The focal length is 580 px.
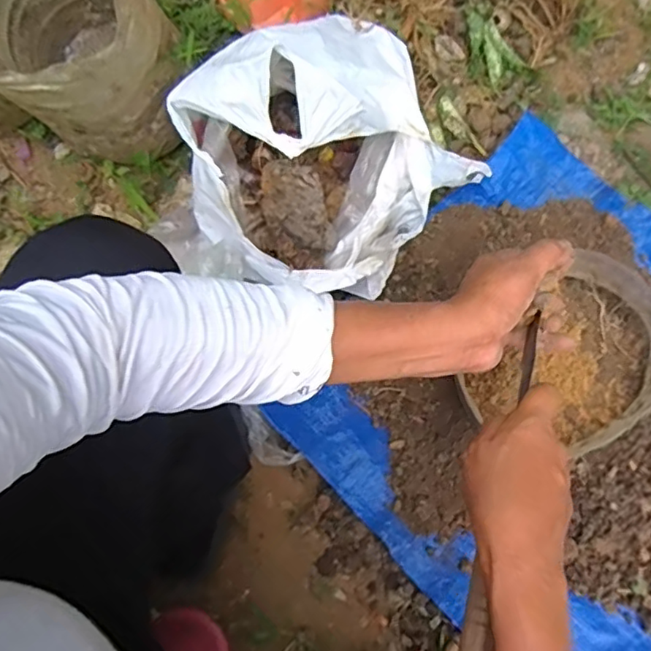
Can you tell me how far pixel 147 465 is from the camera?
449mm

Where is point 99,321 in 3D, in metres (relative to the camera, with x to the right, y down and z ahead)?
(-0.106, -0.003, 0.288)

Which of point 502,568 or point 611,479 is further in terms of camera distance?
point 611,479

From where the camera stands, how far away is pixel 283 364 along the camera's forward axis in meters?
0.343

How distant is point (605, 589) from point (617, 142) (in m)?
0.523

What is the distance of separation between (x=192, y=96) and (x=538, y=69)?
427 mm

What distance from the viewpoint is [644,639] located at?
0.608 metres

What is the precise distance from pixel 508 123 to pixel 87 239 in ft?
1.730

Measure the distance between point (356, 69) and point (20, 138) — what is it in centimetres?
48.5

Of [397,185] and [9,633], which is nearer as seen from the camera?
[9,633]

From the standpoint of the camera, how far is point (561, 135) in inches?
27.52

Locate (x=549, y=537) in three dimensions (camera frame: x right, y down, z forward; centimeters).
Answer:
(13.2, 12.3, 34.1)

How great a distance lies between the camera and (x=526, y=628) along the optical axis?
308 mm

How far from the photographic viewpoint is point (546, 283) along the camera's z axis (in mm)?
414

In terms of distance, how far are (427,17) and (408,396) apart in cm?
46.5

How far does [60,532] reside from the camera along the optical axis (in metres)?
0.397

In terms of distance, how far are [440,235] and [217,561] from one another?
18.38 inches

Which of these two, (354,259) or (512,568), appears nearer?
(512,568)

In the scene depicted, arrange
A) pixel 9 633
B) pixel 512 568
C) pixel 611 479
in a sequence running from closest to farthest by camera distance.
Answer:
1. pixel 9 633
2. pixel 512 568
3. pixel 611 479

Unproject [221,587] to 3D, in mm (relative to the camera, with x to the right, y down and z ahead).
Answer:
(-114, 297, 703)

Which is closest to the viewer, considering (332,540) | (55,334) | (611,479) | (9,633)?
(9,633)

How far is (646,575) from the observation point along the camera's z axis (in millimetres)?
601

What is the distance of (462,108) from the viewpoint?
703 millimetres
